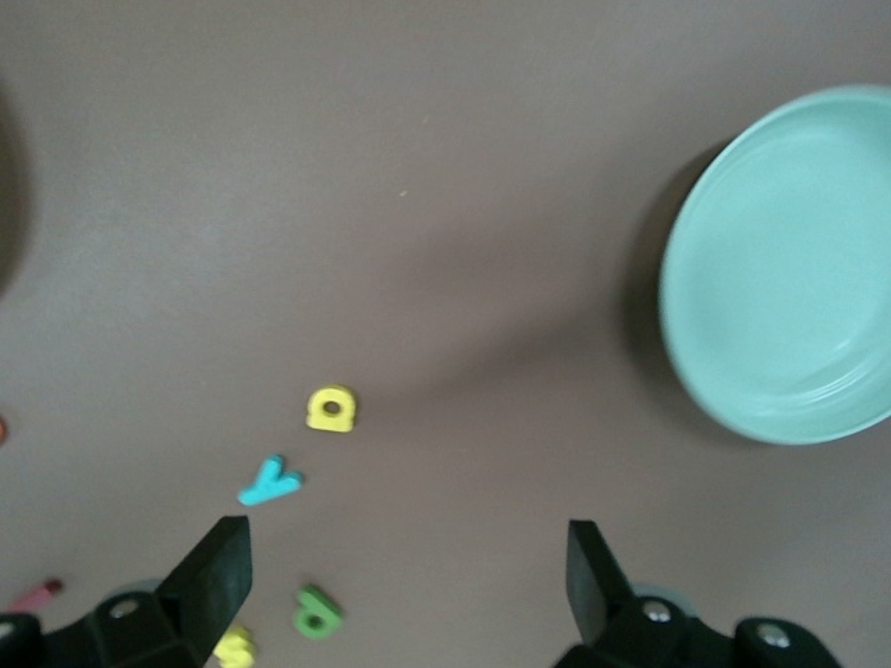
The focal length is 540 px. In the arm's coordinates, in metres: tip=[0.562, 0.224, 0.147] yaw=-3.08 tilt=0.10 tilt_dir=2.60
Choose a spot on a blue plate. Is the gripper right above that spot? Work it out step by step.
Blue plate: pixel (774, 281)
Going straight down, the gripper lands at: (405, 393)
Offset right in the image ~ 0.221 m
Offset up in the image ~ 0.062 m
Image right, in the arm's axes = (cos(yaw), sin(yaw)) = (cos(-3.08), sin(-3.08)) = (-0.998, -0.062)
Image up, in the arm's axes = (-sin(yaw), cos(yaw)) = (0.062, -0.998)
Move = offset right * image right + offset up * image up = 0.221 * (-0.998, -0.062) + 0.062 * (0.062, -0.998) = (-0.217, -0.076) m
New position = tip + move = (0.562, 0.224) + (-0.217, -0.076) = (0.345, 0.148) m
Distance to move = sqrt((-0.217)**2 + (-0.076)**2) = 0.230 m
Lined up (within 0.02 m)? 0.230 >= 0.02, so no
